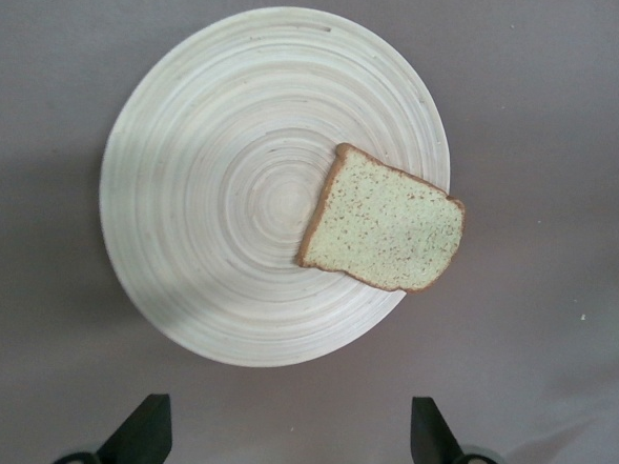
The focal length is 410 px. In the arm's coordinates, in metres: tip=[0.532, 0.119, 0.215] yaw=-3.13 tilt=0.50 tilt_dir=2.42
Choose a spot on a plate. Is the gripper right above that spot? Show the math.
Plate: pixel (225, 136)
Where the gripper would land: (210, 235)
Offset right in the picture ≈ 0.021 m
Offset up in the picture ≈ 0.079 m
Picture right, in the arm's axes = (cos(yaw), sin(yaw)) = (cos(-3.13), sin(-3.13)) = (-1.000, -0.012)
Picture up, in the arm's axes = (-sin(yaw), cos(yaw)) = (0.012, -1.000)
Move = offset right * picture right + offset up * picture up = 0.021 * (-1.000, -0.012) + 0.079 * (0.012, -1.000) = (-0.020, -0.079) m
Goal = tip + move = (0.532, 0.119) + (-0.020, -0.079) = (0.512, 0.040) m
Distance to move = sqrt((-0.020)^2 + (-0.079)^2) = 0.081 m
Lined up (within 0.02 m)? 0.081 >= 0.02, so no
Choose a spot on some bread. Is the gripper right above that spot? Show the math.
Bread: pixel (384, 227)
Where the gripper would land: (210, 235)
Offset right in the picture ≈ 0.149 m
Offset up in the picture ≈ -0.009 m
Picture right, in the arm's axes = (cos(yaw), sin(yaw)) = (cos(-3.13), sin(-3.13)) = (-1.000, -0.012)
Picture up, in the arm's axes = (-sin(yaw), cos(yaw)) = (0.012, -1.000)
Move = offset right * picture right + offset up * picture up = 0.149 * (-1.000, -0.012) + (-0.009) * (0.012, -1.000) = (-0.149, 0.007) m
Goal = tip + move = (0.532, 0.119) + (-0.149, 0.007) = (0.383, 0.126) m
Distance to move = sqrt((-0.149)^2 + 0.007^2) = 0.149 m
Lined up (within 0.02 m)? 0.149 >= 0.02, so no
